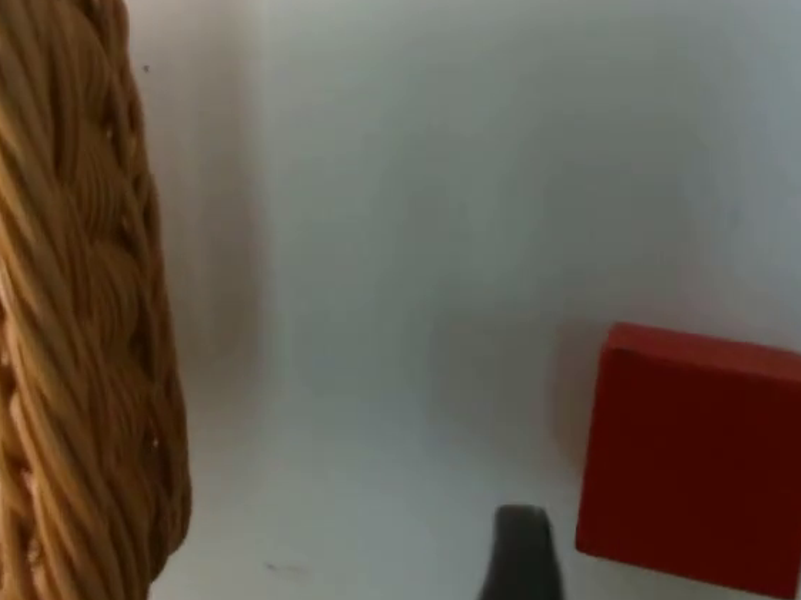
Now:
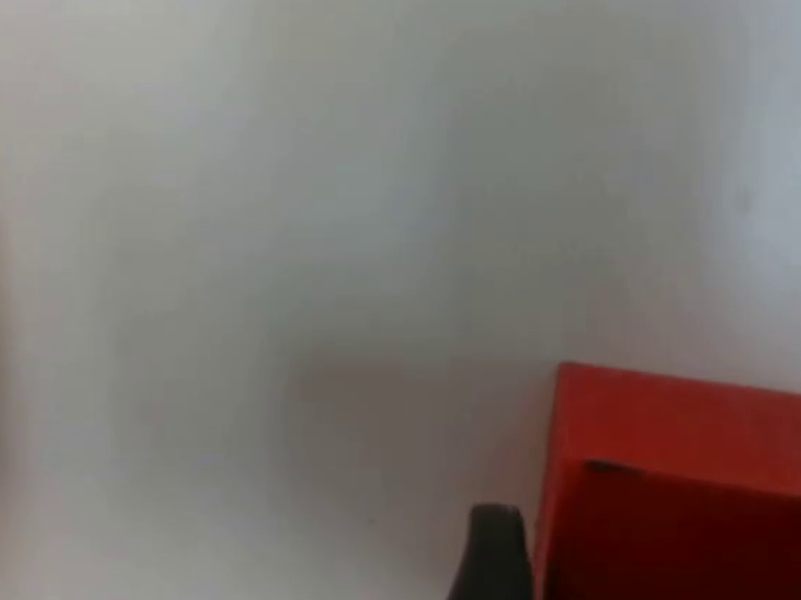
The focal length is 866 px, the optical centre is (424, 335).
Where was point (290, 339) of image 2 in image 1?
[440, 298]
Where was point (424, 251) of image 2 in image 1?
[529, 243]
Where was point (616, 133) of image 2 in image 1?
[656, 170]
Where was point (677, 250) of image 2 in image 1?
[694, 245]
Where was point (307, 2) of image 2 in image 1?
[464, 87]
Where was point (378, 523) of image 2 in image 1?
[491, 422]
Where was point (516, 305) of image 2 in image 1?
[588, 279]
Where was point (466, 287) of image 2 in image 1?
[556, 266]
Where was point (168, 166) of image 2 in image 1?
[371, 186]
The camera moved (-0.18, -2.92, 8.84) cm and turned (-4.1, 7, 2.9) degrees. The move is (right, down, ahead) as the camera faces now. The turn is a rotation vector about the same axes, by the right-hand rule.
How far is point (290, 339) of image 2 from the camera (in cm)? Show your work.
In image 1: (440, 298)
Lens distortion: small
Without the rotation = (440, 298) rotated by (4.1, -7, -2.9) degrees = (330, 237)
Shift in y = 237 - 339 = -102 px
Pixels from centre = 237 - 335 = -98 px
Depth = (focal length · move down - pixels from centre · move ahead) / shift = (866 · (-2.92) - (-98) · 8.84) / (-102) = (-2528.72 - (-866.32)) / (-102) = -1662.4 / (-102) = 16.3 cm
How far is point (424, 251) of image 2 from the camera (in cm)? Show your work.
In image 1: (529, 243)
Lens distortion: small
Without the rotation = (529, 243) rotated by (4.1, -7, -2.9) degrees = (417, 178)
Shift in y = 178 - 251 = -73 px
Pixels from centre = 178 - 335 = -157 px
Depth = (focal length · move down - pixels from centre · move ahead) / shift = (866 · (-2.92) - (-157) · 8.84) / (-73) = (-2528.72 - (-1387.88)) / (-73) = -1140.84 / (-73) = 15.6 cm
